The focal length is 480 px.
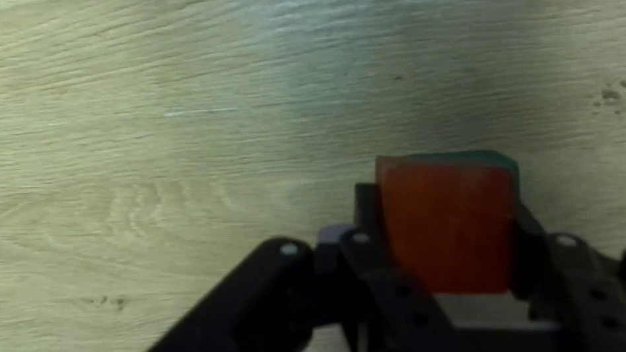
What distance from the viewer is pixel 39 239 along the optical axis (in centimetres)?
30.0

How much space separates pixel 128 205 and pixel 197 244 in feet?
0.15

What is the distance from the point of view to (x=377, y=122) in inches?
10.31

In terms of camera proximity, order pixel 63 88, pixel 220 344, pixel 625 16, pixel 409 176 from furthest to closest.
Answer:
1. pixel 63 88
2. pixel 625 16
3. pixel 409 176
4. pixel 220 344

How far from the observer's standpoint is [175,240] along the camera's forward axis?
288mm

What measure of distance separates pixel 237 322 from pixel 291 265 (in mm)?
22

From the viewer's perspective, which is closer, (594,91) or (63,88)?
(594,91)

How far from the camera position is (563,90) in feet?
0.82

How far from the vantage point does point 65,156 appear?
28.9 centimetres

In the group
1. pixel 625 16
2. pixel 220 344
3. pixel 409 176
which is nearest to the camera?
pixel 220 344

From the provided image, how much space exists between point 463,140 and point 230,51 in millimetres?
135

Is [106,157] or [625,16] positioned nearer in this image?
[625,16]

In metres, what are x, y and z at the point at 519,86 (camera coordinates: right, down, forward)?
(0.109, -0.047, 0.251)

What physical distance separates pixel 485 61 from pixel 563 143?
6.1 centimetres

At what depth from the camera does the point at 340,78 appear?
261mm

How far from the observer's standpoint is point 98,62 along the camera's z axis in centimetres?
27.6

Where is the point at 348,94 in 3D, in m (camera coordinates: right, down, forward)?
(0.020, -0.044, 0.261)

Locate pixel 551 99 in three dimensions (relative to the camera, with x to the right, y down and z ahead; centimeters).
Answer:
(12.6, -4.1, 25.0)

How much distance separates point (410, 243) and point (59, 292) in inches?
9.81

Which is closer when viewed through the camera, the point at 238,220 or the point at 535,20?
the point at 535,20

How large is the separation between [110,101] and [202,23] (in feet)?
0.23

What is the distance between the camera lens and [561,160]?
0.835 feet

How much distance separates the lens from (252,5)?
10.25 inches
